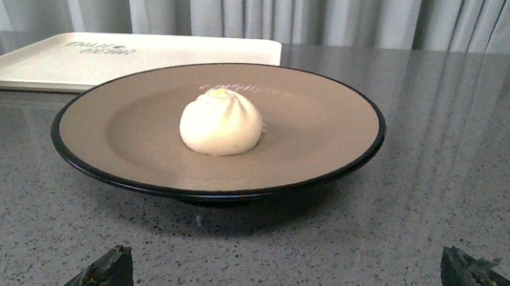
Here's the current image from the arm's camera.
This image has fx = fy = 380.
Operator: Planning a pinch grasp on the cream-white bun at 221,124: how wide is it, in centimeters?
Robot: ~5.7 centimeters.
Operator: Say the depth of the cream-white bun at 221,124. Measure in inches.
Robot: ~9.7 inches.
